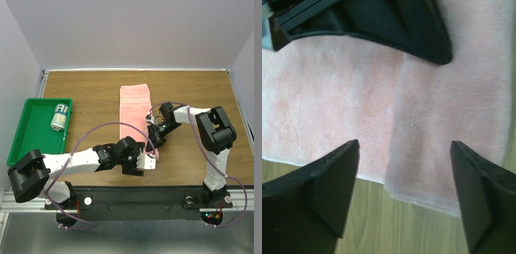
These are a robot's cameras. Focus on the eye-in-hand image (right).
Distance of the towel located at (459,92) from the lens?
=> 18.8cm
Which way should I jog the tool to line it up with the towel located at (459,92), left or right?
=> right
